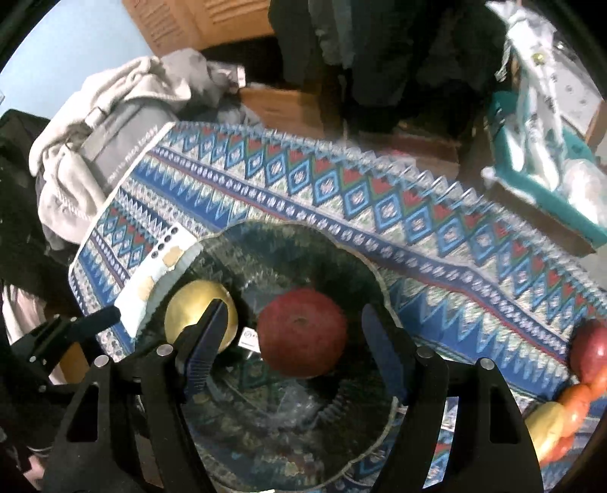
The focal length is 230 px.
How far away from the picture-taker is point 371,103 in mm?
361

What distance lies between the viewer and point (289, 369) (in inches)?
5.96

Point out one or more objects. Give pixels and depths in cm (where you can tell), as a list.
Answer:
- yellow apple (190,307): 18.4 cm
- red apple (302,334): 14.9 cm
- bowl (304,235)

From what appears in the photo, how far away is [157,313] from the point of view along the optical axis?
23.3cm

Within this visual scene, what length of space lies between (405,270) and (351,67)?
36.9 cm

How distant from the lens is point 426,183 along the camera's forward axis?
21.5cm

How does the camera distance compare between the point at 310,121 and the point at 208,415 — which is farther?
the point at 310,121

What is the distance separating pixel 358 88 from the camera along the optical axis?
13.62 inches

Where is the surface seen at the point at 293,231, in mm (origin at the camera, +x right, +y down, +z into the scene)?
(0, -13, 229)

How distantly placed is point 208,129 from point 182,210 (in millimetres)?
146

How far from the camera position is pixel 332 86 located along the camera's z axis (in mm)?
564

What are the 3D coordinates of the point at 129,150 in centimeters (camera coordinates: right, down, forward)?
(-34.7, -20.0, 37.4)

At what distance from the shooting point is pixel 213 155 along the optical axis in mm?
320

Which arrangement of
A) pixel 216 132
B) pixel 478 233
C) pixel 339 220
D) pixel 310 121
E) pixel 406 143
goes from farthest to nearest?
pixel 310 121 > pixel 406 143 > pixel 216 132 > pixel 339 220 > pixel 478 233

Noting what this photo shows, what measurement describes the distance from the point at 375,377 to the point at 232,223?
22.9 centimetres

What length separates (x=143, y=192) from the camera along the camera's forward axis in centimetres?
33.8

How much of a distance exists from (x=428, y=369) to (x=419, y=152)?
2.095 feet

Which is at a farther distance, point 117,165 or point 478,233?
point 117,165
